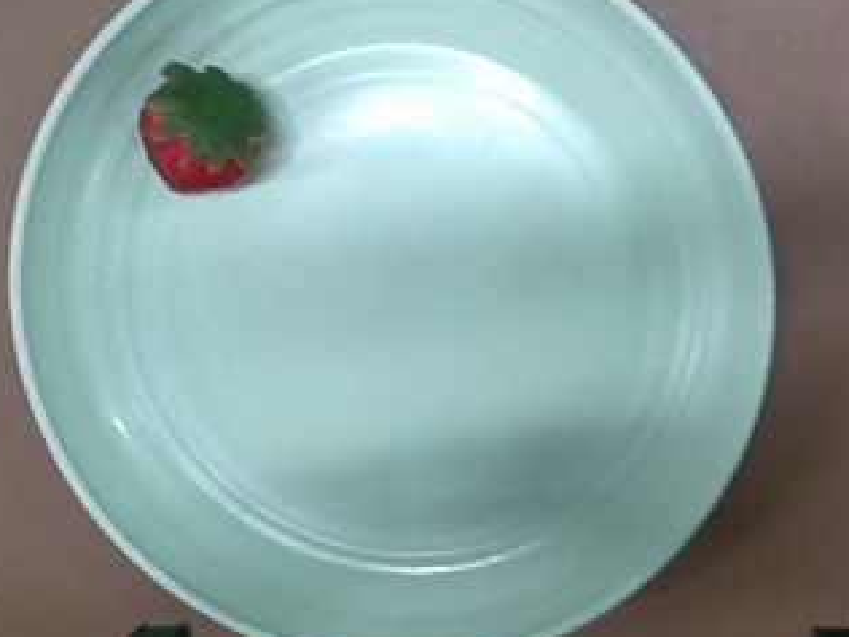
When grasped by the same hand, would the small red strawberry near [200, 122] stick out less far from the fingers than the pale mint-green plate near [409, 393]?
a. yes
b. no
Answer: a
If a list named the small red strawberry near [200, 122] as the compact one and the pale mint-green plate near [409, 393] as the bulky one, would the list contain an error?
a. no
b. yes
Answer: a
